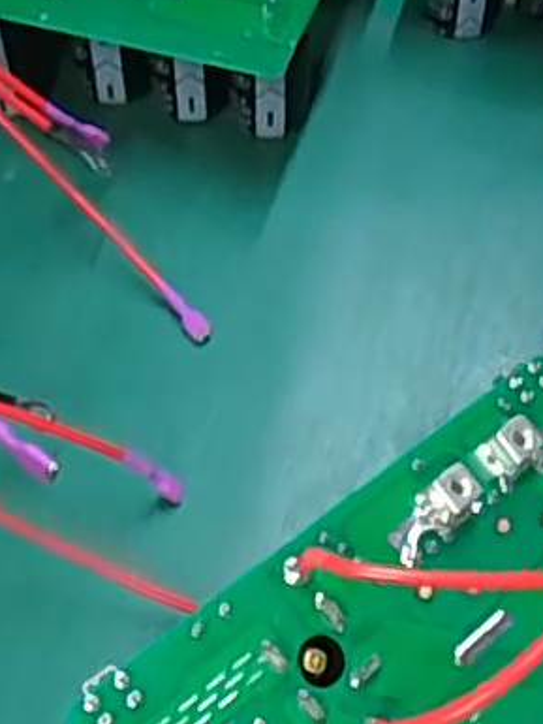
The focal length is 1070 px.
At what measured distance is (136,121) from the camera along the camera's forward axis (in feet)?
1.56

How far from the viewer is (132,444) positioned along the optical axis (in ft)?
1.26

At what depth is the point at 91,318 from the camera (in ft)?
1.35

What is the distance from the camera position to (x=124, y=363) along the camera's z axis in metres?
0.40

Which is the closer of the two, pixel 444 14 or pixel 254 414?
pixel 254 414

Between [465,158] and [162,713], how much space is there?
0.30 m

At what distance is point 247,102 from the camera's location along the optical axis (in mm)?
454

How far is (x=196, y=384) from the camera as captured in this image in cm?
39.3

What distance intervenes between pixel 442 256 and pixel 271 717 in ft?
0.77

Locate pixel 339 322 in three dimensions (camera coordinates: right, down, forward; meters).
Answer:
(0.026, -0.015, 0.410)

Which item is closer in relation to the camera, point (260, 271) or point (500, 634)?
point (500, 634)

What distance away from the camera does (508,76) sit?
1.620ft

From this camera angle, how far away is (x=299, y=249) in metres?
0.43

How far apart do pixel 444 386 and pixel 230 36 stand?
0.16 metres

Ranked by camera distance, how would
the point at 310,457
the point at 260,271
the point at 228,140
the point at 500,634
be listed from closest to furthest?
1. the point at 500,634
2. the point at 310,457
3. the point at 260,271
4. the point at 228,140

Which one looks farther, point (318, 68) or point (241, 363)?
point (318, 68)

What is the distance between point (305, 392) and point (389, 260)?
0.07 metres

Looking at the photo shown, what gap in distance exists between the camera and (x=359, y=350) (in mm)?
402

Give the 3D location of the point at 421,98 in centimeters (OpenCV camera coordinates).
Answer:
(6.6, -11.5, 47.6)

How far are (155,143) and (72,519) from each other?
0.18m

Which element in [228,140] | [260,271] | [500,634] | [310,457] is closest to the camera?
[500,634]

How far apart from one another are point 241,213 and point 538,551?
0.21m

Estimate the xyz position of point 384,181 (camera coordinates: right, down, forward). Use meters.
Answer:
(0.047, -0.075, 0.451)
